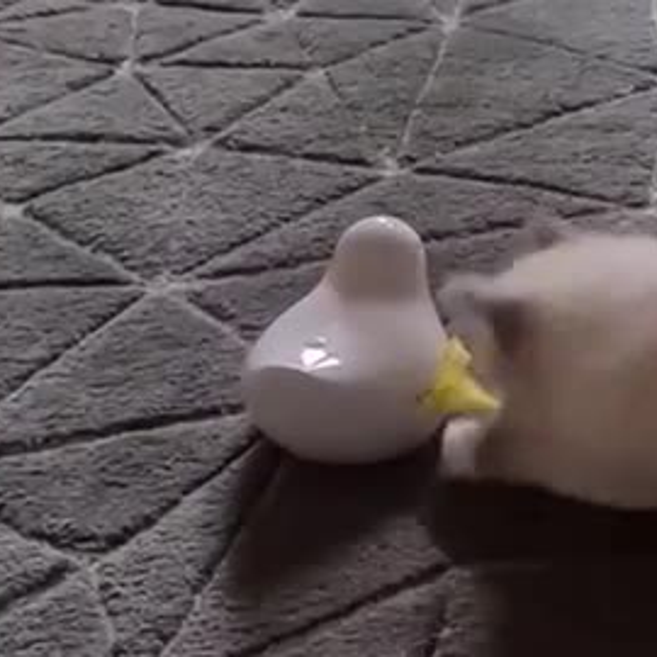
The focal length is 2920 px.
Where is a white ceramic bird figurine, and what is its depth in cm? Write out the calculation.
Location: (361, 356)
Edge pixels: (305, 458), (422, 244)
Size in the image = √((422 - 305)² + (458 - 244)²) = 244 px
Actual size ≈ 9.0 cm
Depth = focal length × actual size / size in the image = 2920 × 9.0 / 244 = 107.7 cm
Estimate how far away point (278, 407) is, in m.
1.078
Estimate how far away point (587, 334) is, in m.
1.040
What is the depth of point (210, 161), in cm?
124.1
